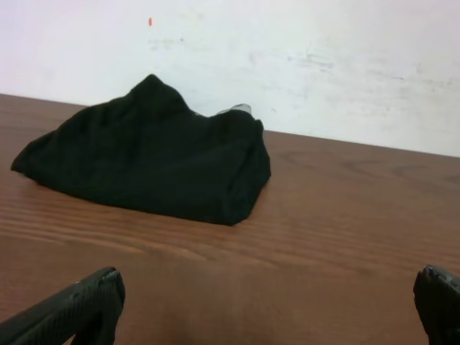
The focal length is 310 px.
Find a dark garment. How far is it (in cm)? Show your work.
Pixel: (141, 156)
Edges: (64, 122), (268, 177)
Size in pixels = √((268 - 64)² + (177 - 122)²) = 211 px
True size ≈ 28.2 cm
Depth = focal length · true size / size in pixels = 310 · 28.2 / 211 = 41.4 cm
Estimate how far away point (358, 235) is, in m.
0.387
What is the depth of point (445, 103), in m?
0.598
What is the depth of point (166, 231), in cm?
34.3
